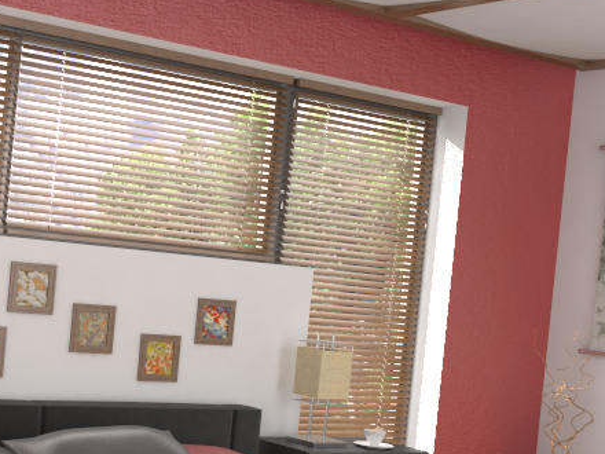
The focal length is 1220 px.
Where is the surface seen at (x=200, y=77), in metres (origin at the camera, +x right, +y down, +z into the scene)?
(-0.47, -0.68, 5.65)

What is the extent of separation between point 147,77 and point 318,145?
1.07 metres

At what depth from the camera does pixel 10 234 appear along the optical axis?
501 cm

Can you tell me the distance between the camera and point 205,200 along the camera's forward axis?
5.60 meters

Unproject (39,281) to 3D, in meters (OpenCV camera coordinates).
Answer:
(-1.04, 0.21, 4.76)

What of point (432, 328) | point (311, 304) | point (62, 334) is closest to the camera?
point (62, 334)

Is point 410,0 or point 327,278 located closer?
point 410,0

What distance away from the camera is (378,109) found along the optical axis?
628 centimetres

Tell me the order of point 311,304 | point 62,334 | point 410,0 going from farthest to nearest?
1. point 311,304
2. point 410,0
3. point 62,334

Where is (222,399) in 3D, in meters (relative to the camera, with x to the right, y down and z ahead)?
(-0.35, 0.76, 5.35)

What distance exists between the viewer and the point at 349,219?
6.16m

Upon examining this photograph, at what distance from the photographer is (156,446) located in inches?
168

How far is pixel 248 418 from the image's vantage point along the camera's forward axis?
17.1 feet

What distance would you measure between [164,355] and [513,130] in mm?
2486

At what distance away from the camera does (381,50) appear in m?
6.03

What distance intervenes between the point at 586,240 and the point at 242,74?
2.19 metres

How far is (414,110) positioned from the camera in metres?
6.47

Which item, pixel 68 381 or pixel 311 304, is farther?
pixel 311 304

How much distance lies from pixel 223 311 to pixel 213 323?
7 cm

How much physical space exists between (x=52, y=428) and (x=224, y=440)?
835 mm

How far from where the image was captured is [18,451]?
408 centimetres

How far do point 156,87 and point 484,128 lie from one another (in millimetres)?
1914
